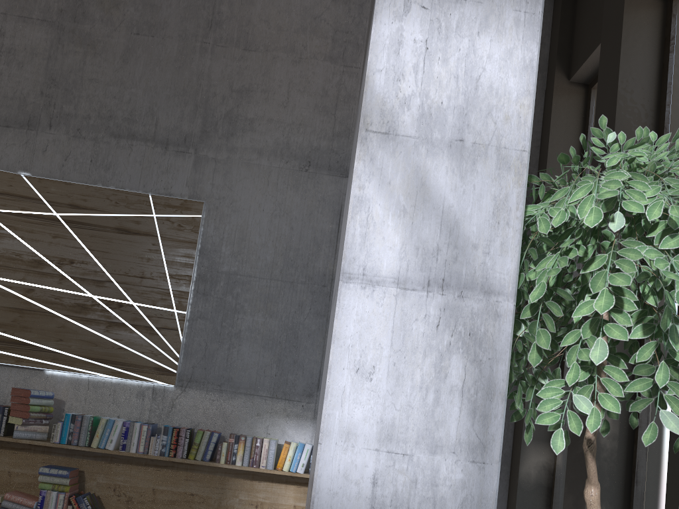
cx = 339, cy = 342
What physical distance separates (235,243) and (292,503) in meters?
2.13

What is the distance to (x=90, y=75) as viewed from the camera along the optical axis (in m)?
4.83

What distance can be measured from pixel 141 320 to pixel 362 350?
12.1 feet

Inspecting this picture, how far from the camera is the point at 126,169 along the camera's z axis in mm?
4764

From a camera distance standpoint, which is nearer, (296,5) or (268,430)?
(268,430)

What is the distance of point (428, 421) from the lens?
1286mm

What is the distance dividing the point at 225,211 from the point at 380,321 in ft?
12.3

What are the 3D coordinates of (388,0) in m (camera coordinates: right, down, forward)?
(0.12, -0.81, 1.39)

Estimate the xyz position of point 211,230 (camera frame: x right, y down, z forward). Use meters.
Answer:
(-1.04, -0.91, 4.75)

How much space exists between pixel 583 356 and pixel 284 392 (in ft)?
11.5

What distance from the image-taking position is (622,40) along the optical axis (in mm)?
3777

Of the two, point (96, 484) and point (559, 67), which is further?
point (559, 67)

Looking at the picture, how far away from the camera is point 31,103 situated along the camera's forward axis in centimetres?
477

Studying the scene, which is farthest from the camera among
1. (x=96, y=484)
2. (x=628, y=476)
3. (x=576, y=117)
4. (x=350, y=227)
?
(x=576, y=117)

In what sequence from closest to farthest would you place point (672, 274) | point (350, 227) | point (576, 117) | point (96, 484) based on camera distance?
point (672, 274) → point (350, 227) → point (96, 484) → point (576, 117)

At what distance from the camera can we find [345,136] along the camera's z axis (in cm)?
491

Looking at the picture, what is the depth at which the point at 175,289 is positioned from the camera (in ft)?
15.3

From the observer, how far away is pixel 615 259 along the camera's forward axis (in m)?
1.29

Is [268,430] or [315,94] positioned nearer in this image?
[268,430]

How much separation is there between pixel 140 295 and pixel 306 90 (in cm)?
221

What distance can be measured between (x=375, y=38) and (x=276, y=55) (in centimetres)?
401

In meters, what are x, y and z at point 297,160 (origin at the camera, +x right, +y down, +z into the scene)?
(-0.35, -1.52, 4.86)

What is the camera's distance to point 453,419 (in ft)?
4.23
